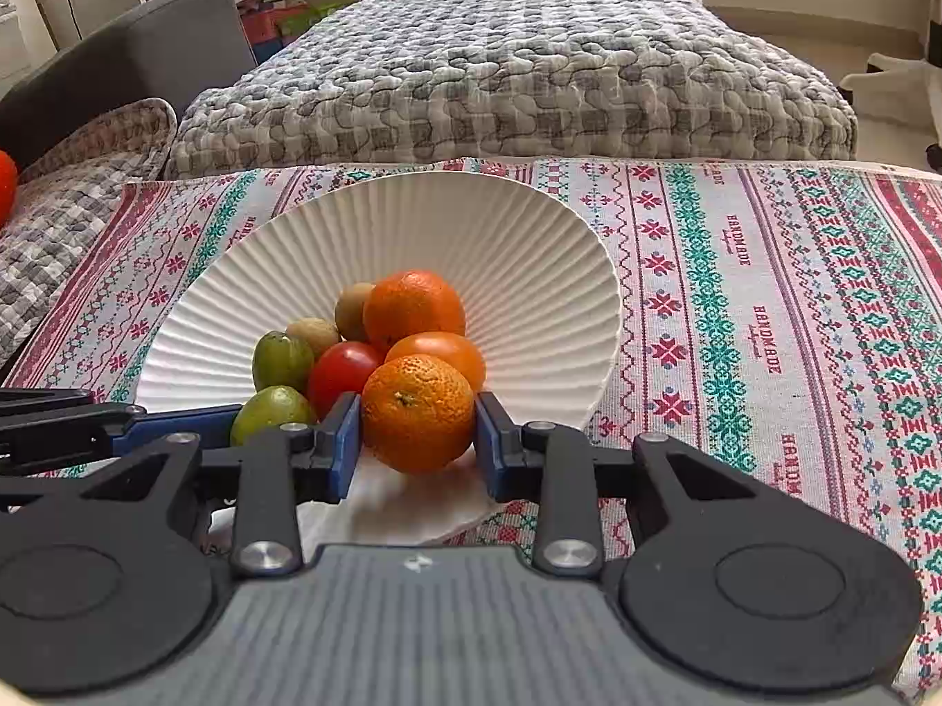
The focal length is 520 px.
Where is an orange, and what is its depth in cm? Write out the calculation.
Location: (418, 403)
Edge pixels: (415, 355), (419, 472)
Apparent size = sqrt((419 - 415)^2 + (472 - 355)^2) = 117 px
Actual size ≈ 3.1 cm
Distance from the camera = focal length * actual size / apparent size = 520 * 3.1 / 117 = 13.8 cm
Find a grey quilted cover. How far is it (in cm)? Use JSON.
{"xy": [587, 56], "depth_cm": 32.7}
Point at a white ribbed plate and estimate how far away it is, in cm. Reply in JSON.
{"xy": [533, 278], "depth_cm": 21.7}
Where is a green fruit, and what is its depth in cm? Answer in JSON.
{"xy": [272, 406], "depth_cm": 17.1}
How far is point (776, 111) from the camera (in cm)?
28.0
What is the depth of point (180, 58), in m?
0.495
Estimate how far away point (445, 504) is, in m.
0.141
